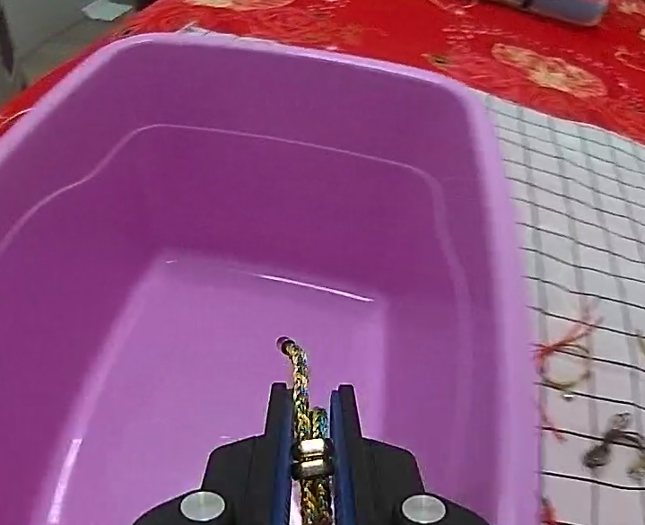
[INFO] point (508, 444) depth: 16.3 cm
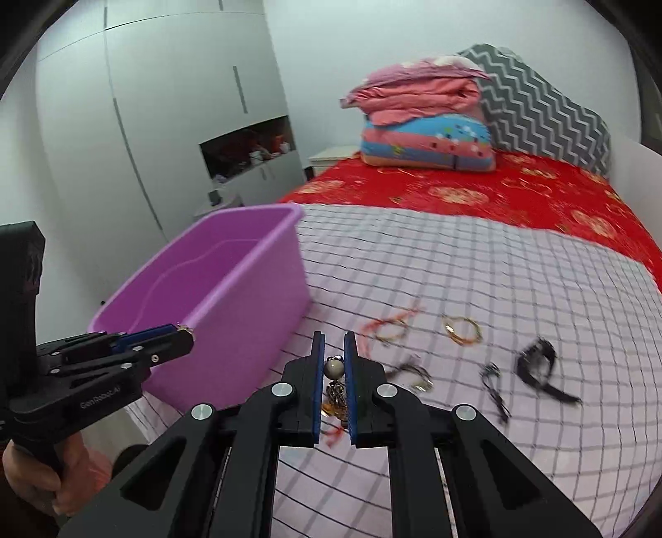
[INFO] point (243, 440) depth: 5.4 cm
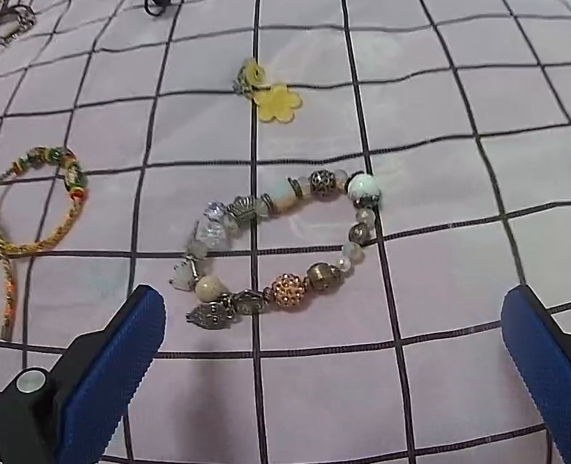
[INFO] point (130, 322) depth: 9.6 cm
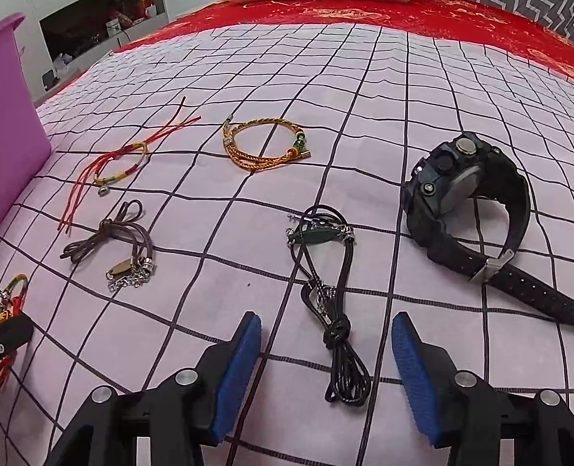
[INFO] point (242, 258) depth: 14.6 cm
